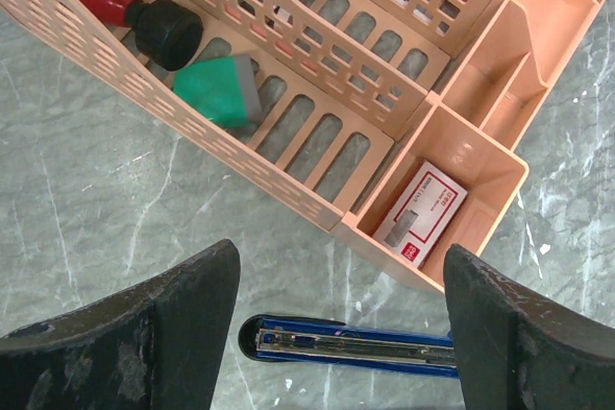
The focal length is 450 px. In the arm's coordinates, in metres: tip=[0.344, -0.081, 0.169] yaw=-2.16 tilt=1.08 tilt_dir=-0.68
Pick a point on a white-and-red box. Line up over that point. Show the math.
White-and-red box: at (422, 212)
Going straight down, the gripper lands at: (313, 265)
Gap right in the image ≈ 0.072 m
Gap up in the image ≈ 0.036 m
Image right, in the arm's axes = (cos(yaw), sin(yaw)) = (cos(-2.16), sin(-2.16)) = (-0.556, -0.831)
Image up, in the arm's axes = (-sin(yaw), cos(yaw)) = (0.831, -0.556)
Move = gap right · image right + gap up · image up = 0.072 · (-0.556, -0.831) + 0.036 · (0.831, -0.556) = (-0.010, -0.080) m
Goal = tip + move = (0.344, -0.081) + (-0.010, -0.080) = (0.334, -0.161) m
Distance to move = √((-0.010)² + (-0.080)²) = 0.081 m
Lined up already (within 0.02 m)? 0.081 ≥ 0.02, so no
